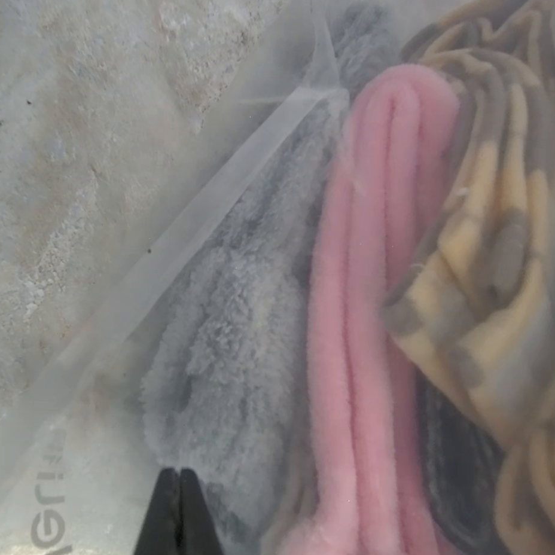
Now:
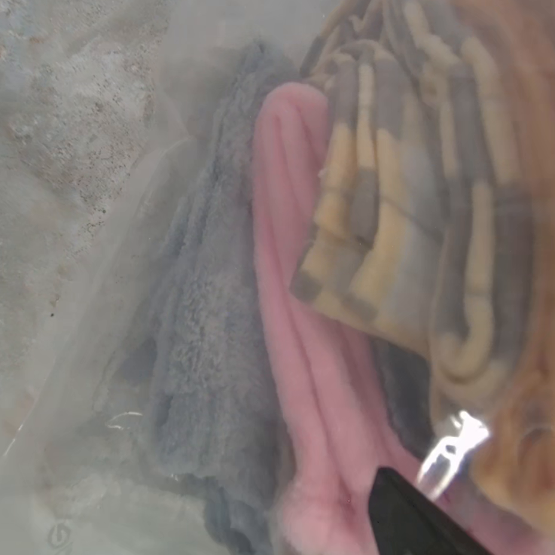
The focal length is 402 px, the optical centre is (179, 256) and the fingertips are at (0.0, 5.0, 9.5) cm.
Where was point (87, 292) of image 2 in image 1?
[178, 233]
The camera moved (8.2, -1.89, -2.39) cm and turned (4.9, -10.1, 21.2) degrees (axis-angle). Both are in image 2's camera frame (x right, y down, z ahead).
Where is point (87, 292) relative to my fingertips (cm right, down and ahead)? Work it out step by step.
In image 1: (178, 233)
Lens distortion: small
Without the rotation = (178, 233) rotated by (-4.9, 10.1, -21.2) degrees = (246, 255)
Shift in x = 246 - 87 = 159 px
Pixels from centre = 246 - 179 = 67 px
Depth = (focal length * move right - pixels from centre * move ahead) / shift = (402 * 8.2 - 67 * (-2.39)) / 159 = (3296.4 - (-160.13)) / 159 = 3456.53 / 159 = 21.7 cm
Right of the camera ~ -5.0 cm
Down from the camera ~ 1.8 cm
From the fingertips = (right, down, depth) - fingertips = (-5.0, 1.8, 21.7) - (0.0, 5.0, 9.5) = (-5.0, -3.2, 12.2) cm
Is that point where the fingertips would close? no
